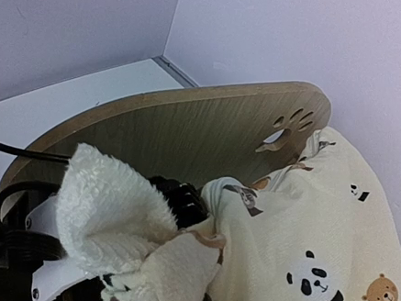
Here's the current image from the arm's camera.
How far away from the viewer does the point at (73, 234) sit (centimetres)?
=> 7.4 centimetres.
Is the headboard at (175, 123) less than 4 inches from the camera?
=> No.
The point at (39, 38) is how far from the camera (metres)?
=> 0.494 metres.
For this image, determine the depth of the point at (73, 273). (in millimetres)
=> 123 millimetres.
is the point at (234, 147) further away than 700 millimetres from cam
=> No.
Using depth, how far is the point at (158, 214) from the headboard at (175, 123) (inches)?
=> 5.3 inches.
